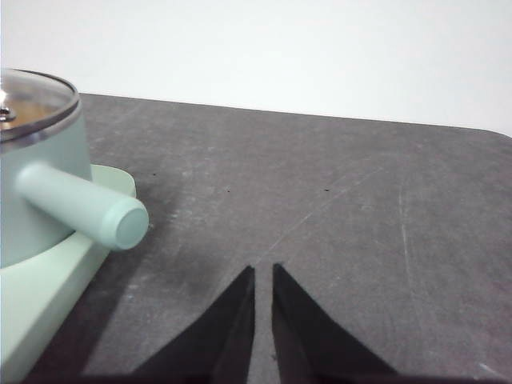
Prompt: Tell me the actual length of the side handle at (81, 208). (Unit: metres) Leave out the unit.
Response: 0.088

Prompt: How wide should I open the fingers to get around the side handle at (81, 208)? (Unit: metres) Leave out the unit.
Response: 0.029

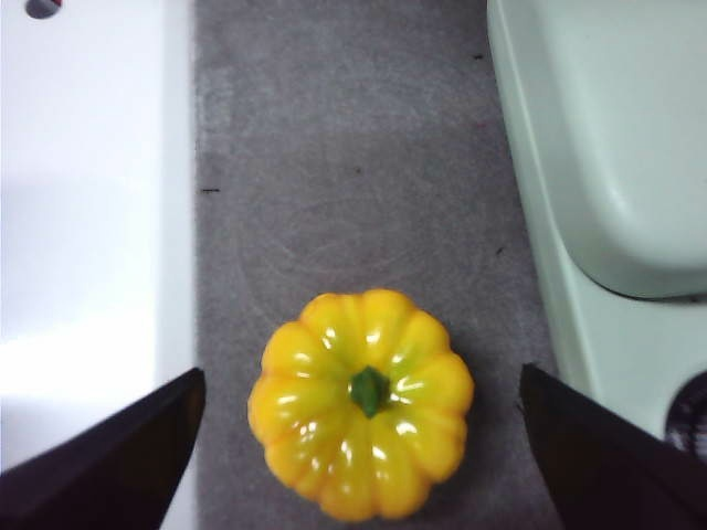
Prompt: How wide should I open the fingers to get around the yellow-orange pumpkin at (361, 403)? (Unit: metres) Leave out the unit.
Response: 0.074

